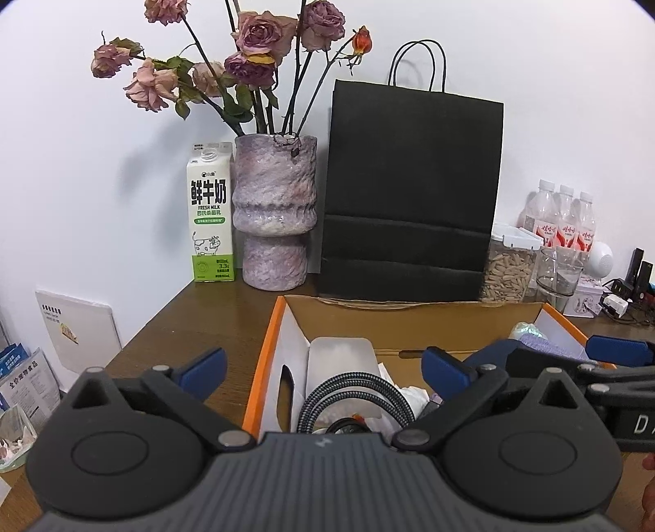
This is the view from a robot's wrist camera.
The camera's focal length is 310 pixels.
Depth of the surface at <427, 153> from the viewer, in cm? Return JSON. -> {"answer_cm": 39.1}
Distance, the surface at <112, 130> to the surface at <432, 246>, in cm? Return JSON. -> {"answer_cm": 70.7}
Is it the case that the surface at <112, 130> is closer to the camera than the surface at <432, 246>? Return JSON. -> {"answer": false}
Which has more distance from the camera: the surface at <541, 163> or the surface at <367, 408>? Return JSON. -> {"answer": "surface at <541, 163>"}
The surface at <333, 181> — depth, in cm? Return JSON. -> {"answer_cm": 41.8}
